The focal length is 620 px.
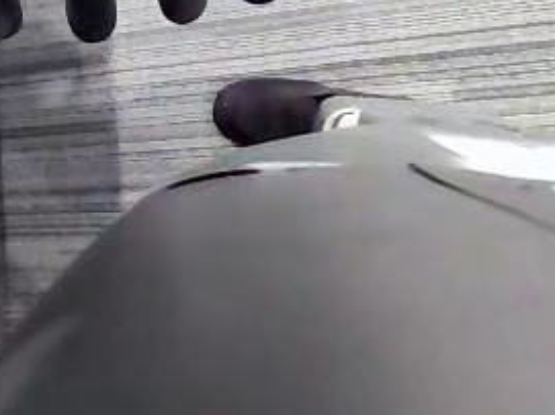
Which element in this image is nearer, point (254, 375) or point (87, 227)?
point (254, 375)

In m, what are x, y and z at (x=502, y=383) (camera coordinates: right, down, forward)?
(0.027, 0.021, 0.090)

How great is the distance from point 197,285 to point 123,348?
20 millimetres

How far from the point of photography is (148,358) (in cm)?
9.4

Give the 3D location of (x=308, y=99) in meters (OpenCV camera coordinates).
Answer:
(0.029, -0.106, 0.624)

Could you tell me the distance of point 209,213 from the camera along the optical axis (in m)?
0.139

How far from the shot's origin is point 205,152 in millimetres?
671

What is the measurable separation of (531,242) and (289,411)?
0.222 feet

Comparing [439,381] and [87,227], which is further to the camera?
[87,227]

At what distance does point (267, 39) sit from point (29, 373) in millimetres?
598

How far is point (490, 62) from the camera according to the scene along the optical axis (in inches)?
25.28

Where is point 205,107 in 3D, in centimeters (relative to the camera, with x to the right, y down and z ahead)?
(-7.5, -10.8, 66.7)

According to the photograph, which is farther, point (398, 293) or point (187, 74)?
point (187, 74)

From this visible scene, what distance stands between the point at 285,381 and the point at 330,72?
1.936 feet

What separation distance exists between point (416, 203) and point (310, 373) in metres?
0.066

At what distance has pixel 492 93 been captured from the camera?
646 millimetres

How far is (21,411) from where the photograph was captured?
0.279 feet

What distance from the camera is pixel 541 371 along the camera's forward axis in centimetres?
9.4

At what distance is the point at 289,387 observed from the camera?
8.5 cm

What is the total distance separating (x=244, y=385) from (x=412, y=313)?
3.0cm

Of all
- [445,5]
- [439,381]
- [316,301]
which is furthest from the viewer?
[445,5]

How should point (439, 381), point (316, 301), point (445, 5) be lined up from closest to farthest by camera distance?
1. point (439, 381)
2. point (316, 301)
3. point (445, 5)

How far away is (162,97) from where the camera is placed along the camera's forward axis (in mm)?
670
